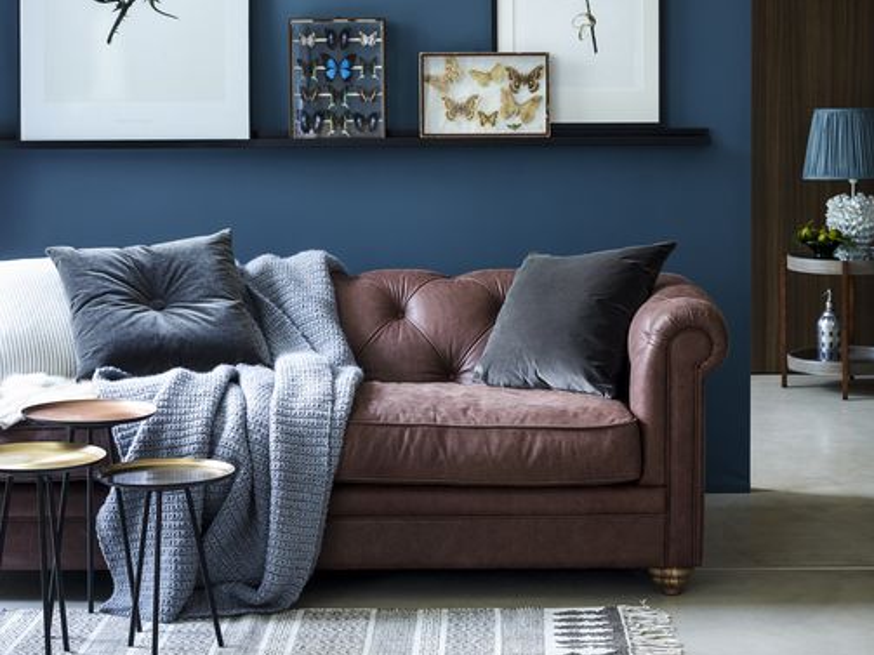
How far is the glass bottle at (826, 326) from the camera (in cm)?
727.7
